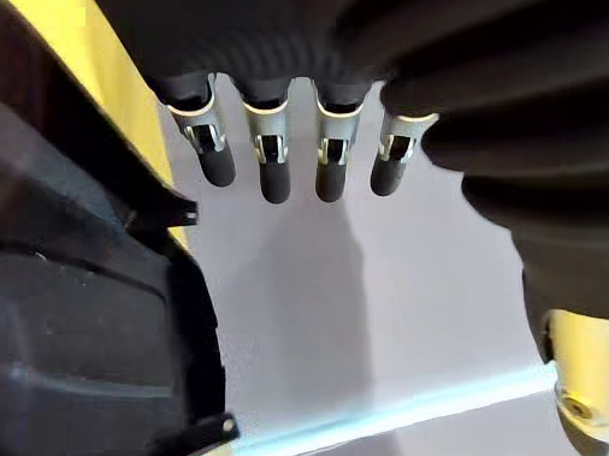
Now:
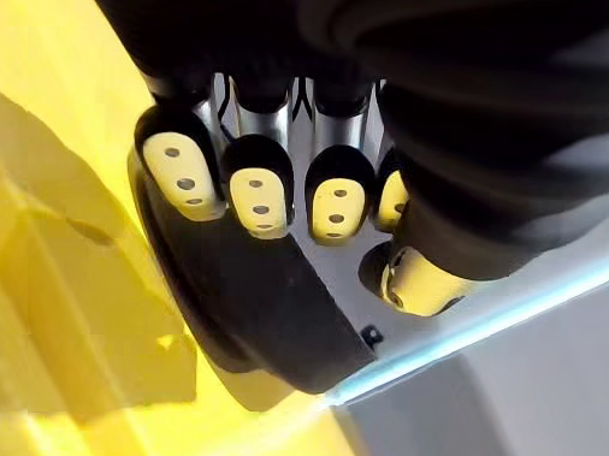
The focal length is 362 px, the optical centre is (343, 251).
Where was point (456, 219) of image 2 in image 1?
on the gripper
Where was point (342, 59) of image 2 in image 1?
on the gripper
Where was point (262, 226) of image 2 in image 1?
moved
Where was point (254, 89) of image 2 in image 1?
on the gripper
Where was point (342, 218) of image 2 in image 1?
moved
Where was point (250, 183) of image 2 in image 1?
moved
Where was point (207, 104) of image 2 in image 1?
moved
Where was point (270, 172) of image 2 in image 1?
moved
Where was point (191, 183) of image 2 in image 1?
moved
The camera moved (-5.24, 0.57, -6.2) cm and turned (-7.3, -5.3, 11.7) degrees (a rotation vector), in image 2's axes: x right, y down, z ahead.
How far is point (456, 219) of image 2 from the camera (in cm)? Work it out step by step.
In image 1: it moves with the camera, so can't triangulate
Estimated depth ≈ 6.7 cm
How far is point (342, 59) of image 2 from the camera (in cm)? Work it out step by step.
In image 1: it moves with the camera, so can't triangulate
Estimated depth ≈ 6.7 cm
